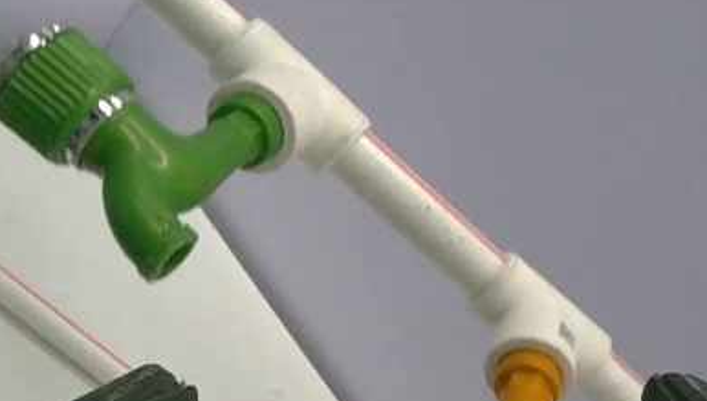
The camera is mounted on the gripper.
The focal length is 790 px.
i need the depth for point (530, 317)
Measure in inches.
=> 12.8 in.
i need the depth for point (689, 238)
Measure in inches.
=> 25.9 in.
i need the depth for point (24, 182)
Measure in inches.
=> 30.7 in.
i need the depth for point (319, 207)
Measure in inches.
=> 34.2 in.
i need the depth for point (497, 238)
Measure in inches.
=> 29.9 in.
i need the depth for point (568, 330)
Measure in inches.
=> 12.9 in.
